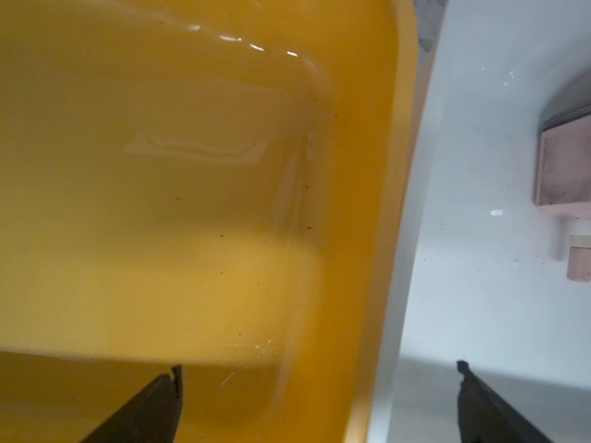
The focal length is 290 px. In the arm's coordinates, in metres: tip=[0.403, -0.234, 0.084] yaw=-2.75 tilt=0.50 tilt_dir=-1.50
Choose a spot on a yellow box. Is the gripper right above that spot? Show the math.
Yellow box: at (112, 185)
Spot straight below the gripper: (290, 319)
Gap right in the picture ≈ -0.093 m
Gap up in the picture ≈ 0.071 m
Picture right, in the arm's axes = (cos(yaw), sin(yaw)) = (cos(-2.75), sin(-2.75)) = (-0.924, -0.382)
Picture up, in the arm's axes = (-sin(yaw), cos(yaw)) = (0.382, -0.924)
Move = gap right × picture right + gap up × picture up = -0.093 × (-0.924, -0.382) + 0.071 × (0.382, -0.924) = (0.113, -0.030) m
Target = tip + move = (0.403, -0.234) + (0.113, -0.030) = (0.516, -0.264) m
Distance to move = √(0.113² + (-0.030)²) = 0.117 m
Lined up (within 0.02 m)? 0.117 ≥ 0.02, so no
